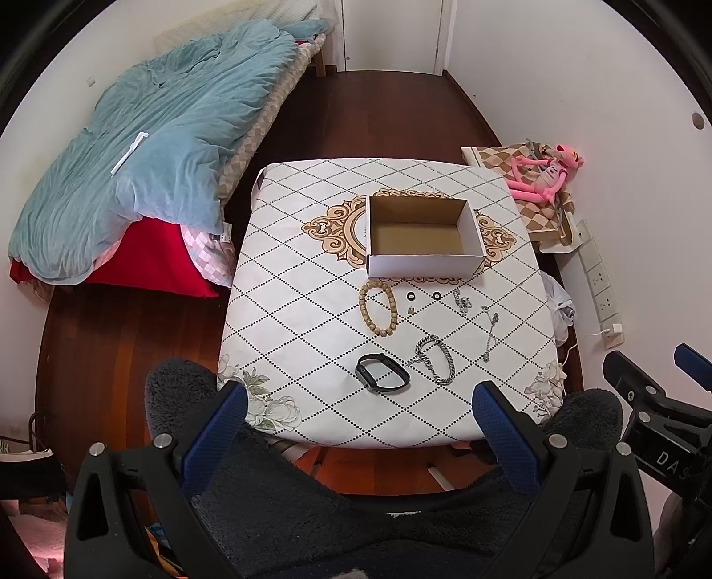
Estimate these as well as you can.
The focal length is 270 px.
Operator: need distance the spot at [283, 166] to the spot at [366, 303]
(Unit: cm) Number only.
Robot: 39.5
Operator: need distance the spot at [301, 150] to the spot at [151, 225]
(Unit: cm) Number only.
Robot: 101.6
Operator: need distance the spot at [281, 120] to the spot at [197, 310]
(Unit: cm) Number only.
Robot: 130.5
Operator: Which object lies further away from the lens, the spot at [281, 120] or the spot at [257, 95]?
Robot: spot at [281, 120]
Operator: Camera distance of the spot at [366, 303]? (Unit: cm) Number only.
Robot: 43.0
